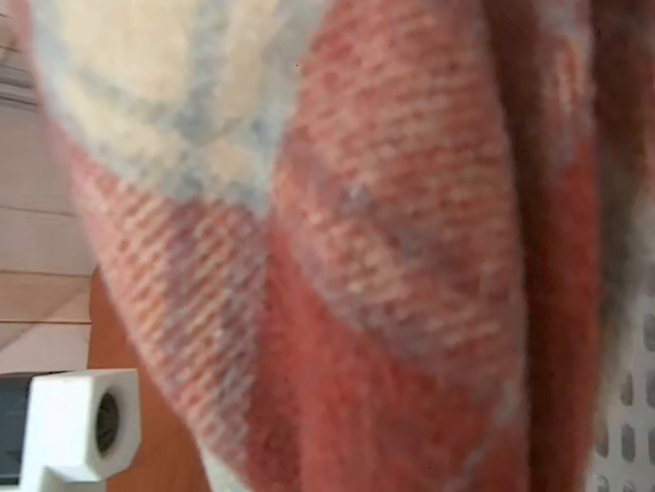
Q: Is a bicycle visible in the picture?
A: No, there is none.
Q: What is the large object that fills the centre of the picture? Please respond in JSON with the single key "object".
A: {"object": "plaid cloth"}
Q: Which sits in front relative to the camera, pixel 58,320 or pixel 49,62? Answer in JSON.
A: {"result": "pixel 49,62"}
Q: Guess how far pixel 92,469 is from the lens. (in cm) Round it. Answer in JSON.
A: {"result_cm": 22}
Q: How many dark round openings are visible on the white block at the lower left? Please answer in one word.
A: One
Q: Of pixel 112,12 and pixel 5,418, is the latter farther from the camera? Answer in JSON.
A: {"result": true}
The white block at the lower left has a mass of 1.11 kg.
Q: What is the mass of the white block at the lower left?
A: The white block at the lower left has a mass of 1.11 kg.
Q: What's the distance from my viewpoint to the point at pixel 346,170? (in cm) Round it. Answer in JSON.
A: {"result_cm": 6}
